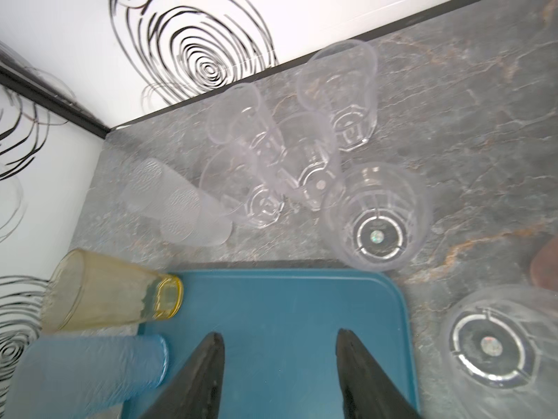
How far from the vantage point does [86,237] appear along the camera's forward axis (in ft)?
1.80

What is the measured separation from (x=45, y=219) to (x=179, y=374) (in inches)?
30.04

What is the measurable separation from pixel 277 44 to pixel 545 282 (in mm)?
459

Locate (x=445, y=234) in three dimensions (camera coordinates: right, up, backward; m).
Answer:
(0.167, -0.024, -0.235)

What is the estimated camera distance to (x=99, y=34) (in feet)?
1.47

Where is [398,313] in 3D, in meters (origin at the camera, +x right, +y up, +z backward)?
(0.117, -0.095, -0.229)

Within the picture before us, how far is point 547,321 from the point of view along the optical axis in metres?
0.19

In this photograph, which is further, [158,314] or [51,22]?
[51,22]

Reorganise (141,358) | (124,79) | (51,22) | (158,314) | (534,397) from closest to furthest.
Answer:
(534,397), (141,358), (158,314), (51,22), (124,79)

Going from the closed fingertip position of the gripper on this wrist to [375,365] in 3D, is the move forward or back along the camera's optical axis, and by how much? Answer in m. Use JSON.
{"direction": "back", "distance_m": 0.022}

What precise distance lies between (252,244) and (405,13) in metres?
0.39

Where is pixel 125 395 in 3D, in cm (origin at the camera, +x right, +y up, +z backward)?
(-18.6, -21.0, -28.4)

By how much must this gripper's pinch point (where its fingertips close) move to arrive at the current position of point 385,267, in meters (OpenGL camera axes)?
(0.111, -0.006, -0.146)

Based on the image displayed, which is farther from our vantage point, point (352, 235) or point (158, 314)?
point (158, 314)

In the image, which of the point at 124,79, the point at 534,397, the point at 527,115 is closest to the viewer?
the point at 534,397

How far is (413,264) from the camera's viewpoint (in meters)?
0.24

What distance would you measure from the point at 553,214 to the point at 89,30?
28.40 inches

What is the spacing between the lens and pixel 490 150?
238mm

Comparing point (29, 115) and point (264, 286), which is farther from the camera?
point (29, 115)

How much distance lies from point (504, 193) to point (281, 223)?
235mm

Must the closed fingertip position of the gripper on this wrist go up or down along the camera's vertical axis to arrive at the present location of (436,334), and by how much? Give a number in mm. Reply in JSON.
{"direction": "down", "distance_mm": 57}

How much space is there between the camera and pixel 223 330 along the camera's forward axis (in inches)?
12.17

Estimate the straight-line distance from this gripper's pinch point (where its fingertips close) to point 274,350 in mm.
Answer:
205

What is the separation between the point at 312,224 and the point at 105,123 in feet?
2.39

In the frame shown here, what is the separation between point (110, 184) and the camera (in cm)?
56.6

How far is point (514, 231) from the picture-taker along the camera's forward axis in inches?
8.35

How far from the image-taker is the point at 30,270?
1.856 ft
